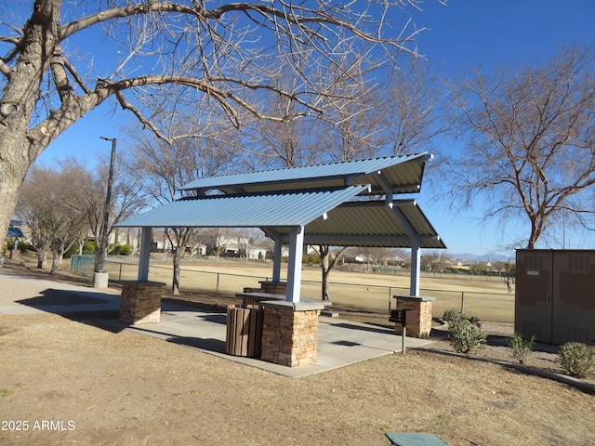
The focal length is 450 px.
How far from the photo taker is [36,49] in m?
4.76

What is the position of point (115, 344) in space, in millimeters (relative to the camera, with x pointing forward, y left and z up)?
(9531, 3835, -2560)

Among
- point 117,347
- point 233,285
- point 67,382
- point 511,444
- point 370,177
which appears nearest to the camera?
point 511,444

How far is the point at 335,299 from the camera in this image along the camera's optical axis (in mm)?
25766

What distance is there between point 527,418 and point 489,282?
6145 cm

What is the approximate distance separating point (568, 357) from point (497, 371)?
4.17 ft

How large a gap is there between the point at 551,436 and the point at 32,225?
122 feet

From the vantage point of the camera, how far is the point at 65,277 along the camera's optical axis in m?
28.0

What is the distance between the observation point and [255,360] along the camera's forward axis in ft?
28.6

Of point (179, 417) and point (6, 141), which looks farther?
point (179, 417)

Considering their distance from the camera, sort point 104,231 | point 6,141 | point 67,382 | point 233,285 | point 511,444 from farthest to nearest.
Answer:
1. point 233,285
2. point 104,231
3. point 67,382
4. point 511,444
5. point 6,141

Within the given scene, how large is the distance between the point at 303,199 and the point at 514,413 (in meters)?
5.68

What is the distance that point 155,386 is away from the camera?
259 inches

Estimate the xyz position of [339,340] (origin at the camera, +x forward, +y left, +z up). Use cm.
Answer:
(1151, -108, -300)

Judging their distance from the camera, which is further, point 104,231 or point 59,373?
point 104,231

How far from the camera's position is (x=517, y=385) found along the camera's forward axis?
25.7 feet

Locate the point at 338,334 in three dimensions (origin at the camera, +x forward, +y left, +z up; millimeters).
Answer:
(12422, -1138, -3081)

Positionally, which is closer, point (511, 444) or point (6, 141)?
point (6, 141)

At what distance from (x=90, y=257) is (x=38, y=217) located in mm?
4469

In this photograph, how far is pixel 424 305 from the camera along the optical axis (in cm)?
1262

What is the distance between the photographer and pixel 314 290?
1210 inches

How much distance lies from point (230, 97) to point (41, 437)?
17.2 feet

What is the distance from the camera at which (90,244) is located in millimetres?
56281
